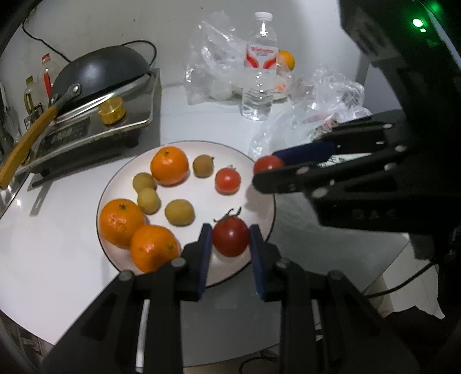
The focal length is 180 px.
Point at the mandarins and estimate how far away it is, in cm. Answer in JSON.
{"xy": [170, 165], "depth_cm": 17.5}
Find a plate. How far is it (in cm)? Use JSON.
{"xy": [121, 186], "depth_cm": 17.2}
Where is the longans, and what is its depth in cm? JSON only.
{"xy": [179, 212], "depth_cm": 14.8}
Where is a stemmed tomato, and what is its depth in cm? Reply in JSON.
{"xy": [230, 236], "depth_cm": 10.7}
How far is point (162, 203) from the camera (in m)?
0.179
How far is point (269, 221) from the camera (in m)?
0.142
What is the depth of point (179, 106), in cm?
38.3
